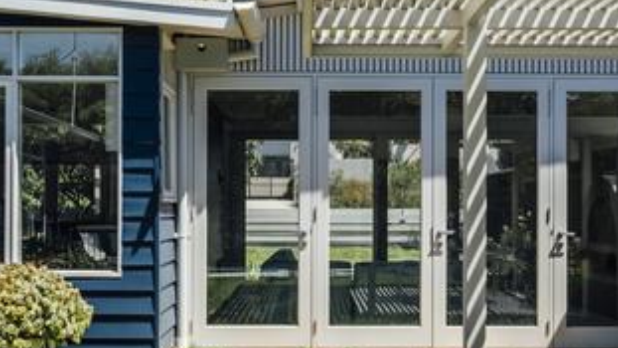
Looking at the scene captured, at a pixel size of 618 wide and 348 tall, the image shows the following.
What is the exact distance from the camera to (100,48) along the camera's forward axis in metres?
7.70

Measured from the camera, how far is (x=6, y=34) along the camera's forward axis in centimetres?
768

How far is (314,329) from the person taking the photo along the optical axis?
899 centimetres

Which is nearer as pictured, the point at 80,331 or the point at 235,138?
the point at 80,331

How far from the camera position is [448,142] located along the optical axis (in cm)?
895

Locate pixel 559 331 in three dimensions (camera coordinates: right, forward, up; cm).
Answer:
(222, 900, -139)

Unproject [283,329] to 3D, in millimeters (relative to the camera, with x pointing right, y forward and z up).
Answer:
(-228, 8998, -1369)

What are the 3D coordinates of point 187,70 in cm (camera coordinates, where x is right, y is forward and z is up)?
(-106, 882, 90)

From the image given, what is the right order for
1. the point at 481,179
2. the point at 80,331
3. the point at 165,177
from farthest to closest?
the point at 165,177
the point at 80,331
the point at 481,179

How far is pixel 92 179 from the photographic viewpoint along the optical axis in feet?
25.3

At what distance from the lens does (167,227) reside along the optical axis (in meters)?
8.21

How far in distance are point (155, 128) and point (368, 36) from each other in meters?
2.28

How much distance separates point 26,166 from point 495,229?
4057mm

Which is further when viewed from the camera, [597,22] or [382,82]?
[382,82]

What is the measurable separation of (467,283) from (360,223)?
3876 mm

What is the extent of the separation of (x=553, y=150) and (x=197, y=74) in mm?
3229

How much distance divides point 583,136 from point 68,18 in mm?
4556

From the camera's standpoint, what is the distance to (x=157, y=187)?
25.4 ft

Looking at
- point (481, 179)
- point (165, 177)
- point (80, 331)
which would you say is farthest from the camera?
point (165, 177)

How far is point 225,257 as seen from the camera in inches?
355

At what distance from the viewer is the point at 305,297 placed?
29.5 feet

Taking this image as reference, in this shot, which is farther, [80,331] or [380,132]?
[380,132]

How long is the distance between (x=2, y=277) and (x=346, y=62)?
12.0ft
